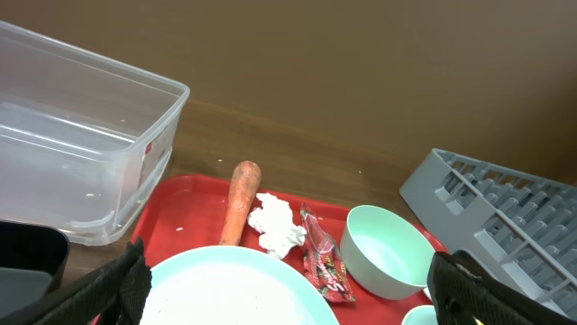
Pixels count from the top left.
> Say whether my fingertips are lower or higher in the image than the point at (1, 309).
The fingertips are higher in the image.
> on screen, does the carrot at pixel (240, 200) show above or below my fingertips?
The carrot at pixel (240, 200) appears above the fingertips in the photo.
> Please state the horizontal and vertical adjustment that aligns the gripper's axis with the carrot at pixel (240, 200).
Move the gripper 2.1 inches left and 4.3 inches down.
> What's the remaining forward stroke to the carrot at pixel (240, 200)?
8.0 inches from the fingertips.
